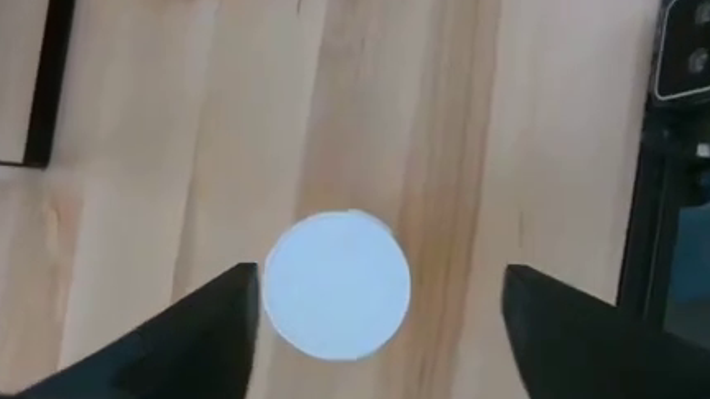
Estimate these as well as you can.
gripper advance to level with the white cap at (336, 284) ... 4.6 cm
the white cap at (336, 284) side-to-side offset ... 1.0 cm to the left
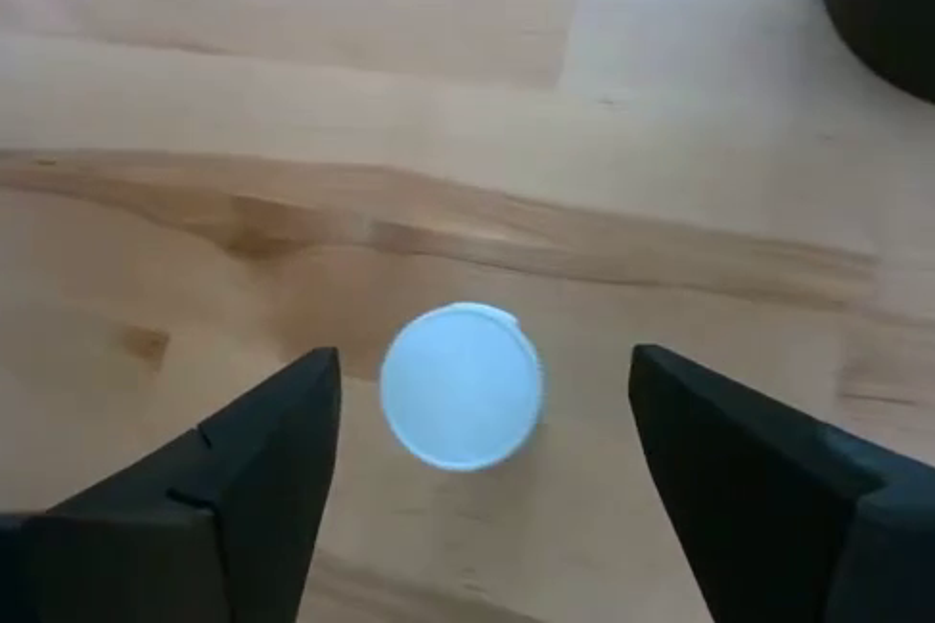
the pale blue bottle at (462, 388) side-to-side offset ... 0.7 cm to the left
